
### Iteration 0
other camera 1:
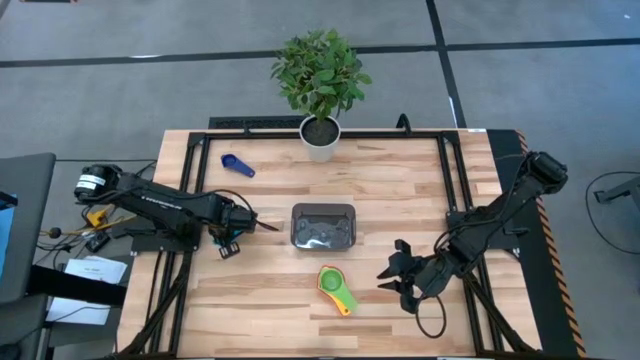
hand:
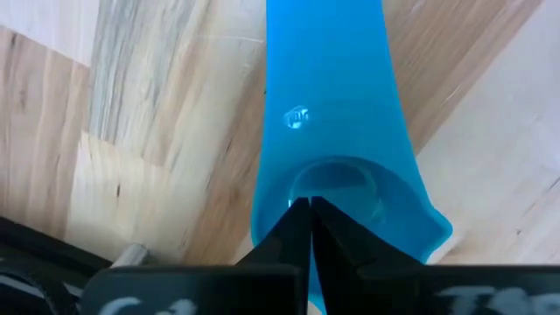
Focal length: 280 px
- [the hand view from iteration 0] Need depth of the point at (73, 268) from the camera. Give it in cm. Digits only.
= 14.2
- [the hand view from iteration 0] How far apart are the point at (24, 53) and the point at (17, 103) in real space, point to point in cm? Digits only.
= 2.2

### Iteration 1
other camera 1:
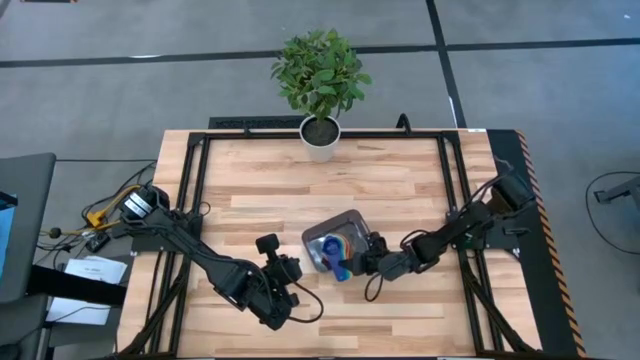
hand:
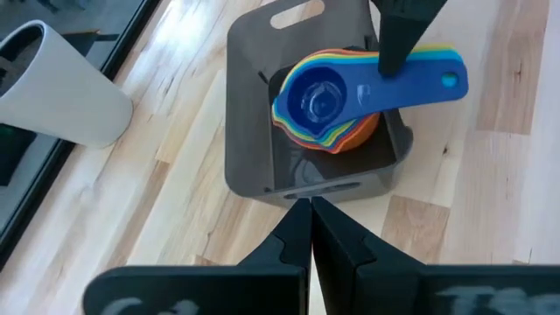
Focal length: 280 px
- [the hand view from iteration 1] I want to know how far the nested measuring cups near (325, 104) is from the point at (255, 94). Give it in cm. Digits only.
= 11.2
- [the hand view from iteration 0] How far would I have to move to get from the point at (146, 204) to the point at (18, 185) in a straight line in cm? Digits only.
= 5.9
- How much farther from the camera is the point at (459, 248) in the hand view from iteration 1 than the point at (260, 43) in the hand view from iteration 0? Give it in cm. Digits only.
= 10.9
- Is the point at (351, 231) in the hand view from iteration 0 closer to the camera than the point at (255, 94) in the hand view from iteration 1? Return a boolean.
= True
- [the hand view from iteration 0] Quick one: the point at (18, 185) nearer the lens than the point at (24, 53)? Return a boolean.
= False
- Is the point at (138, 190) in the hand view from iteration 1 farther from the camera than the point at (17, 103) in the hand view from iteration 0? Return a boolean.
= True
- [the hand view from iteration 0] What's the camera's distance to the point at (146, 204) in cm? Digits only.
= 13.3
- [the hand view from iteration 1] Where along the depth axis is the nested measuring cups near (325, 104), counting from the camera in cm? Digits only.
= 23.8
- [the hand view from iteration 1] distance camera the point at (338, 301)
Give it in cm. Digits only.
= 7.0
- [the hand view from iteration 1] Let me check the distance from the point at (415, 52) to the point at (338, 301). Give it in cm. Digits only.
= 17.9
